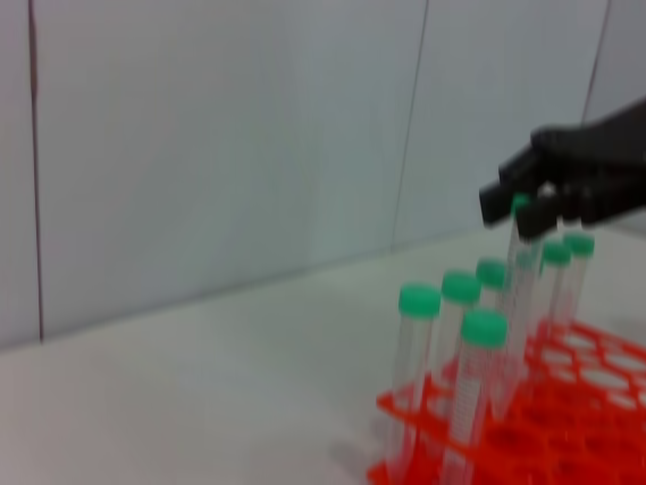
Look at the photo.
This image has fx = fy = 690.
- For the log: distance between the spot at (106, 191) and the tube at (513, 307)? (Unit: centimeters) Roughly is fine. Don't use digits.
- thirty centimetres
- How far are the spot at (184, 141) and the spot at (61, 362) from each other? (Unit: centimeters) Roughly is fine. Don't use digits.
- nineteen centimetres
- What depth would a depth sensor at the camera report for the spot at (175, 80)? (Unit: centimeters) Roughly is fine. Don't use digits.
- fifty-one centimetres
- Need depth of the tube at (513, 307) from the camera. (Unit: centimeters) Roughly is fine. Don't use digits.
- forty centimetres
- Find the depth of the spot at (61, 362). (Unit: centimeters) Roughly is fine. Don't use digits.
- forty-eight centimetres
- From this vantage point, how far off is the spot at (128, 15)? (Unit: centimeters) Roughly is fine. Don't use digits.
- forty-seven centimetres
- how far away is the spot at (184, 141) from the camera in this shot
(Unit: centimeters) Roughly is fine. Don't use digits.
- fifty-four centimetres
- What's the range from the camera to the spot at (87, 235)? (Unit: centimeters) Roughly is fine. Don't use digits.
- fifty-one centimetres
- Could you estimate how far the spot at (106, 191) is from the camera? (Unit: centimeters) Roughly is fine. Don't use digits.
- fifty-one centimetres
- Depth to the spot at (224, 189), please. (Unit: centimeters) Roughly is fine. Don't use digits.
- fifty-eight centimetres
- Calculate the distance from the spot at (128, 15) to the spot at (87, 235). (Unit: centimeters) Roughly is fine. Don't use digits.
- sixteen centimetres
